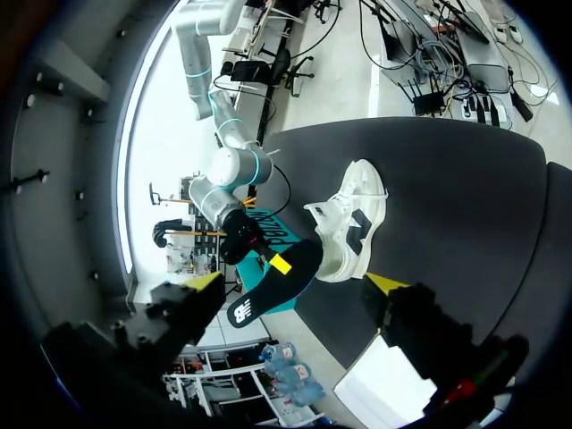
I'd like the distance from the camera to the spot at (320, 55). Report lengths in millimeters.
That's 1809 mm.

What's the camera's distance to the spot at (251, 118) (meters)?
The camera is 3.082 m from the spot at (251, 118).

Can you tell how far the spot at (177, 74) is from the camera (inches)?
The camera is 85.5 in from the spot at (177, 74).

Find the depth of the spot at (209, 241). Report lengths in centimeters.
Somewhere near 286.8 cm.

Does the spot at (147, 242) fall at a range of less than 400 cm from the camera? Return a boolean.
true

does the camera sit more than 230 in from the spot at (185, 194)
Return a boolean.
false

